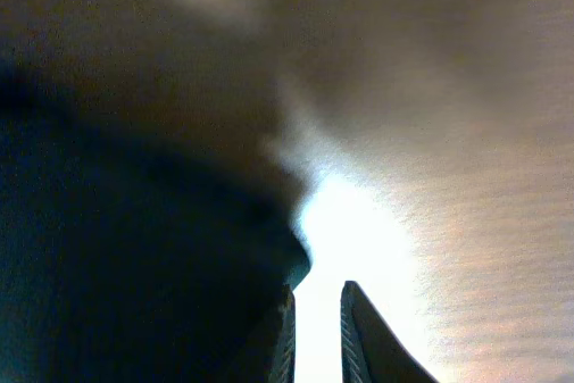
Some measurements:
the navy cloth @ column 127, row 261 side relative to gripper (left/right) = left
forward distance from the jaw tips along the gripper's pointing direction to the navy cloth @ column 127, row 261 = 0.027 m
